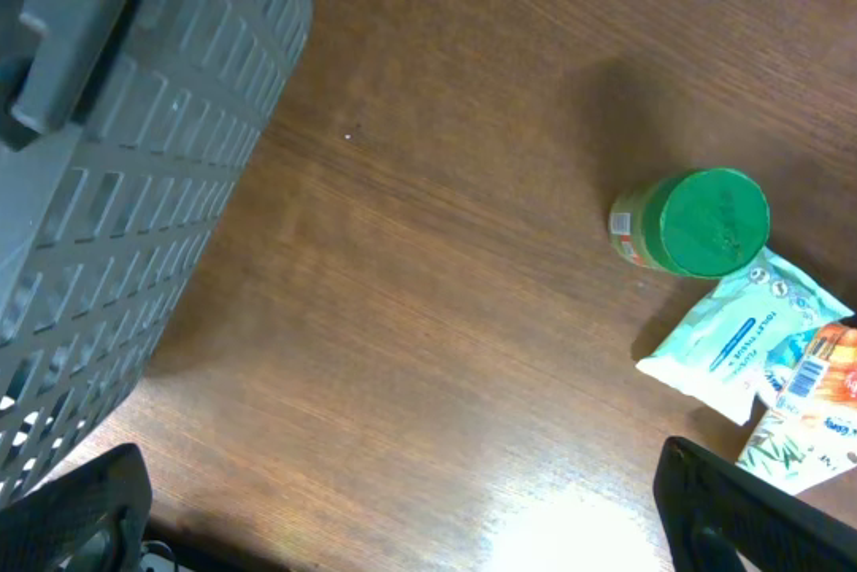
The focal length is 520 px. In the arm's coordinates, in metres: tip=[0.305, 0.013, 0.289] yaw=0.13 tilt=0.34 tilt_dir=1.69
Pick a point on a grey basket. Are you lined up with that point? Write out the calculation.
Grey basket: at (72, 239)
Going straight down, the gripper lands at: (404, 287)
Offset right in the image ≈ -0.110 m
Offset up in the image ≈ 0.041 m
Image right, in the arm's axes = (cos(yaw), sin(yaw)) = (cos(0.13), sin(0.13)) = (0.992, 0.130)
Image up, in the arm's axes = (-sin(yaw), cos(yaw)) = (-0.130, 0.992)
Move = offset right * image right + offset up * image up = -0.110 * (0.992, 0.130) + 0.041 * (-0.130, 0.992) = (-0.114, 0.026) m
New position = tip + move = (0.305, 0.013) + (-0.114, 0.026) = (0.191, 0.039) m
Length of the move = sqrt((-0.114)^2 + 0.026^2) = 0.117 m
Lined up (within 0.02 m)? 0.117 >= 0.02, so no
